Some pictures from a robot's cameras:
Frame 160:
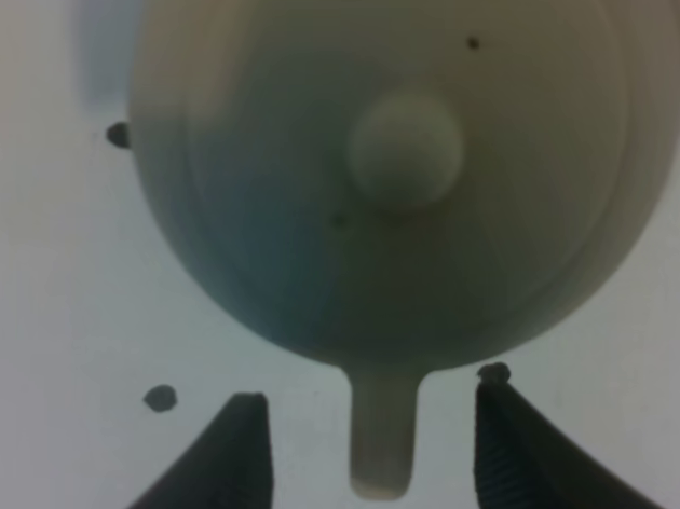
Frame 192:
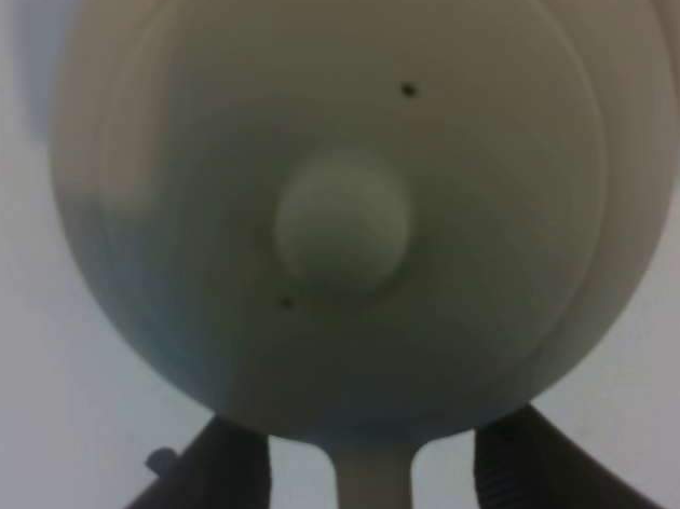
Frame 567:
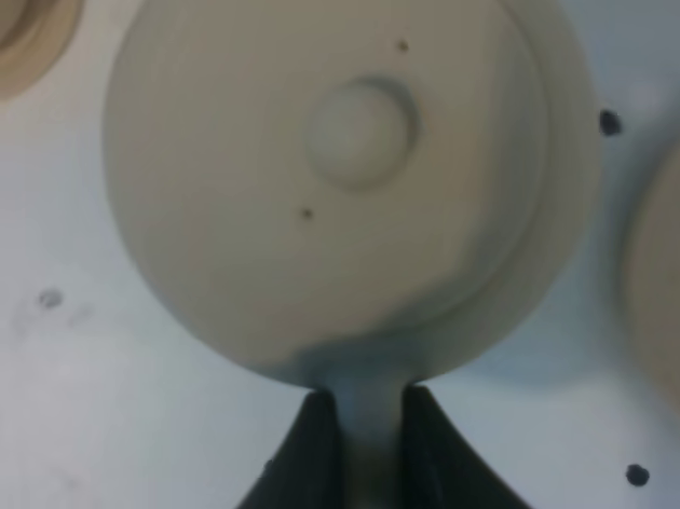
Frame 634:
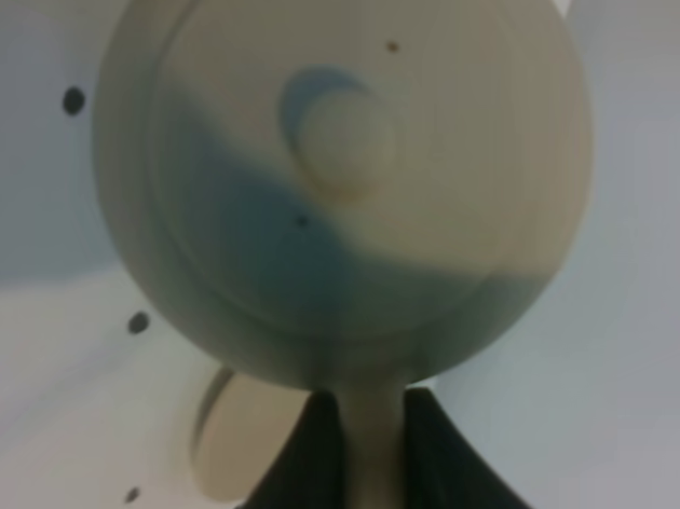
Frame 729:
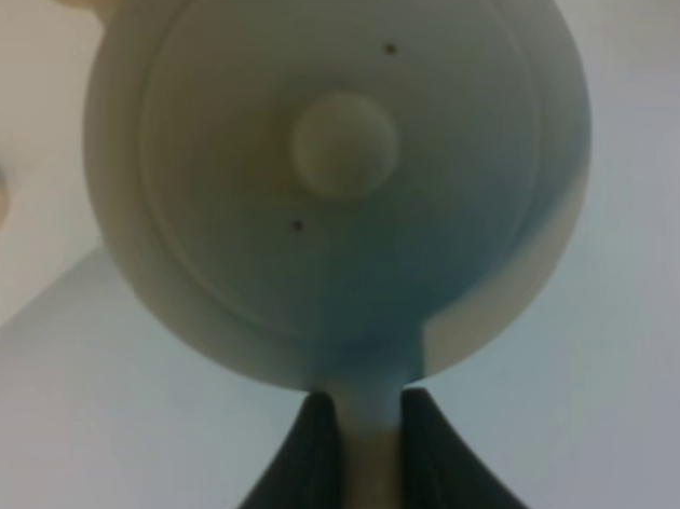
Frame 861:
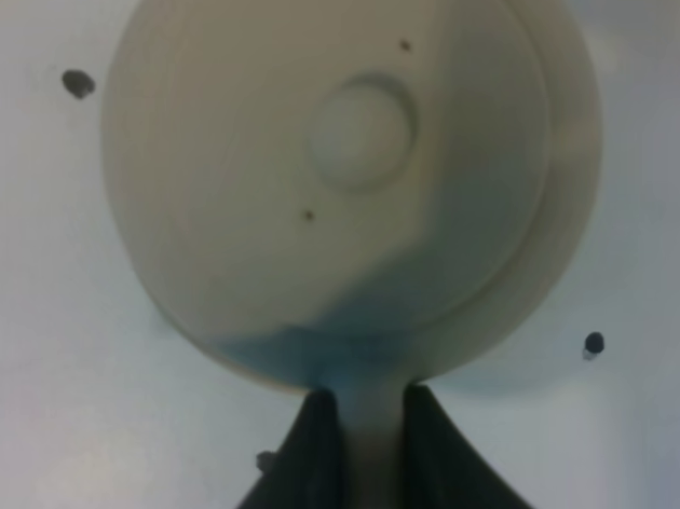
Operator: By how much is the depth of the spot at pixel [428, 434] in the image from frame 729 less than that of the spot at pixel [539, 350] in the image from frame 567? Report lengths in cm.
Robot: 10.3 cm
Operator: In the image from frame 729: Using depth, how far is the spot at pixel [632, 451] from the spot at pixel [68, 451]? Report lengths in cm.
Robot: 32.7 cm
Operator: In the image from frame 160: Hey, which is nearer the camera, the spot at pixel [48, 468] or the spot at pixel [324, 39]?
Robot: the spot at pixel [48, 468]
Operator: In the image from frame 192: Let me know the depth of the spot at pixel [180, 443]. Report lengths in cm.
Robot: 16.8 cm
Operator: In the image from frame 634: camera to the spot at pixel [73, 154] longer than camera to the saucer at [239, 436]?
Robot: no
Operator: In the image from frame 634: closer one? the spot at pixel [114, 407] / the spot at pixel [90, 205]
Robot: the spot at pixel [90, 205]
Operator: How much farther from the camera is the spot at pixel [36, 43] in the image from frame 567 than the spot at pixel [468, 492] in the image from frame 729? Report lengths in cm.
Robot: 9.8 cm
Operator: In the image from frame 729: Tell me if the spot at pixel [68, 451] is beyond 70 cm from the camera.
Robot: no
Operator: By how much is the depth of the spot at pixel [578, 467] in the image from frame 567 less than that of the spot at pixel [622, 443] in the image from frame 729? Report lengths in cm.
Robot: 14.2 cm
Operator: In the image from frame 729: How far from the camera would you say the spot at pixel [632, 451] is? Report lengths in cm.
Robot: 34.5 cm
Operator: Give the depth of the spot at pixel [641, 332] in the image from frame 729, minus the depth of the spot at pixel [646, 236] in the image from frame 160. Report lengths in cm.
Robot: 18.7 cm
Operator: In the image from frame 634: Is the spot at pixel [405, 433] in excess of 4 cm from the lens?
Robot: yes
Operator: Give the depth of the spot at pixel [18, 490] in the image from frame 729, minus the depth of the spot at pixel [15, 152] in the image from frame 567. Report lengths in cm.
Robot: 21.7 cm
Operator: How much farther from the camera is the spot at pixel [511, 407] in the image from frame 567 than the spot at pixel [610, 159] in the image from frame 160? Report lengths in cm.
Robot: 5.6 cm
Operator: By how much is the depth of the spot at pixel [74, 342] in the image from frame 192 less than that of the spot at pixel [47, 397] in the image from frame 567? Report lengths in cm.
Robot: 3.0 cm
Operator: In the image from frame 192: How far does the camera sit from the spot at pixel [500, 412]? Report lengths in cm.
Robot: 9.8 cm
